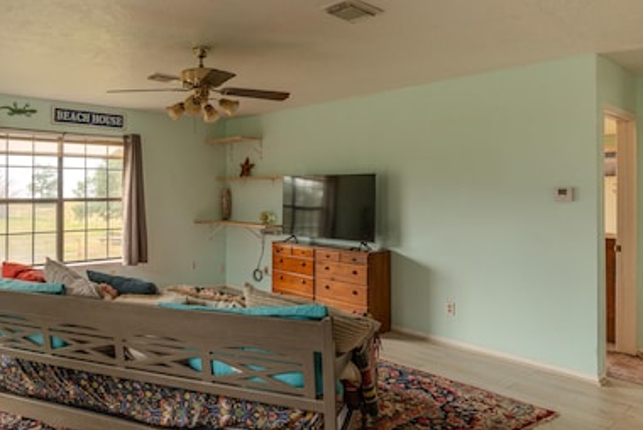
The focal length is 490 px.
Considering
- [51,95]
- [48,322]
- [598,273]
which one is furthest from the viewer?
[51,95]

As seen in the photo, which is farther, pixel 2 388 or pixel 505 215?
pixel 505 215

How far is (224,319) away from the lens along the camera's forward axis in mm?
2033

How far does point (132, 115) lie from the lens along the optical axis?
19.4 ft

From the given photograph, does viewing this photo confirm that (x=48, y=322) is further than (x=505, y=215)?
No

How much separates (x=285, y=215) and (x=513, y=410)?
3125 mm

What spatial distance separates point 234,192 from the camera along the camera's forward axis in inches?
273

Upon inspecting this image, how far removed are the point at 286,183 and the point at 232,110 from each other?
92.7 inches

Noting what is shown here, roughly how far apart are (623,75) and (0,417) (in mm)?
5334

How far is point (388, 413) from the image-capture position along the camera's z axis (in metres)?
3.33

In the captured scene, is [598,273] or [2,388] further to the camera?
[598,273]

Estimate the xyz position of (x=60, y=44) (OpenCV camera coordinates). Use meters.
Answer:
(-1.87, -1.22, 3.19)

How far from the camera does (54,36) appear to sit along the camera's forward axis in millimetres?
3007

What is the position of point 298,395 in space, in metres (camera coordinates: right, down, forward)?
(-0.11, 0.71, 2.02)

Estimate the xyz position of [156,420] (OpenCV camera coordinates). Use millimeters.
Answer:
(-763, 936, 2216)

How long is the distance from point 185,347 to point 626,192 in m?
4.29

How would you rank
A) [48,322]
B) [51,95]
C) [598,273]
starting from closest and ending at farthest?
[48,322]
[598,273]
[51,95]

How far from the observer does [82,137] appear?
5490 millimetres

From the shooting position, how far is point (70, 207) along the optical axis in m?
5.50

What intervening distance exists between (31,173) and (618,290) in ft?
19.8

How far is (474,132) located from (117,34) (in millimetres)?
3152

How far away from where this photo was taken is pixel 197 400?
216cm

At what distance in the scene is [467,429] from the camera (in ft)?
10.5
